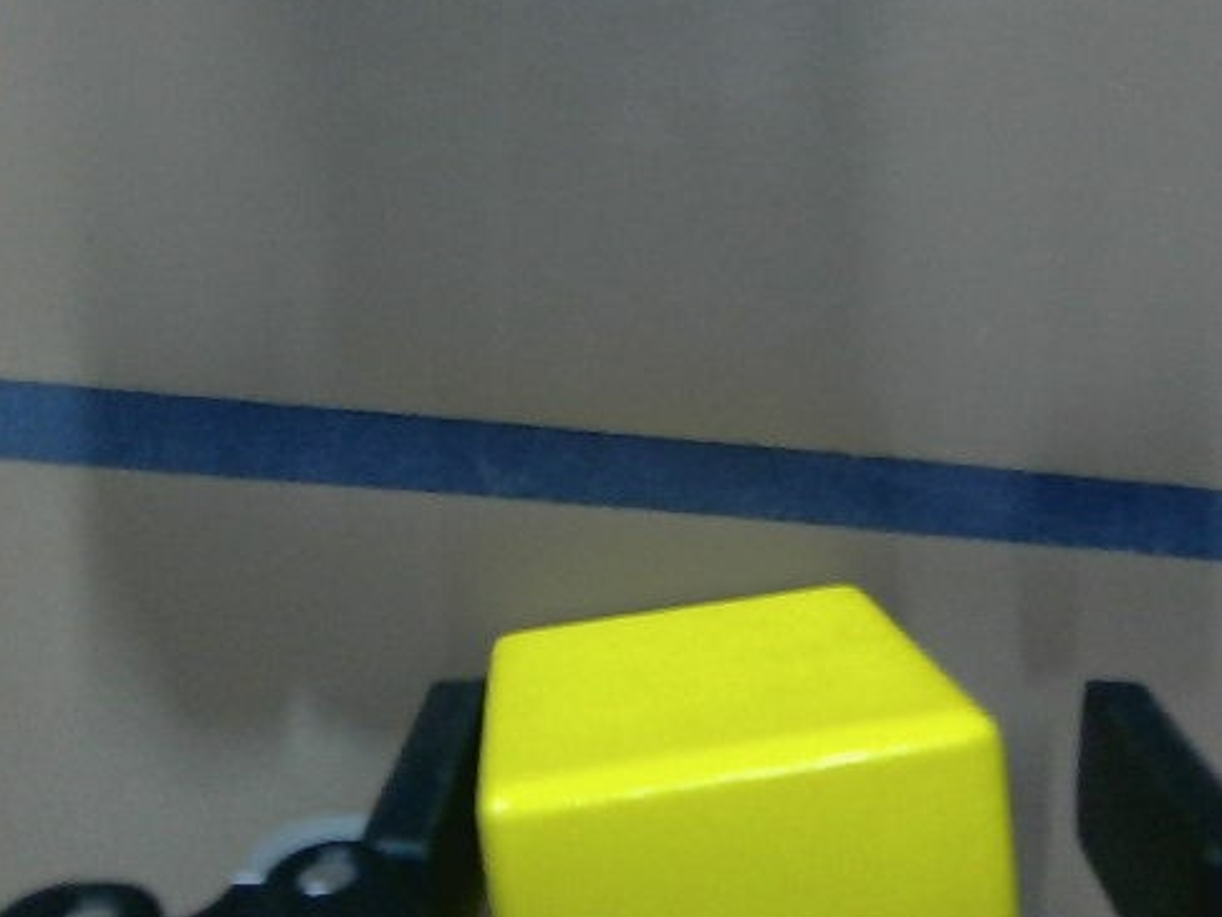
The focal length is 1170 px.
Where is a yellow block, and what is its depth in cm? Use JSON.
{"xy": [756, 776], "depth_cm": 11.5}
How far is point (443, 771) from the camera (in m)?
0.13
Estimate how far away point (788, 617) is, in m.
0.15
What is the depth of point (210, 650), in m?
0.16
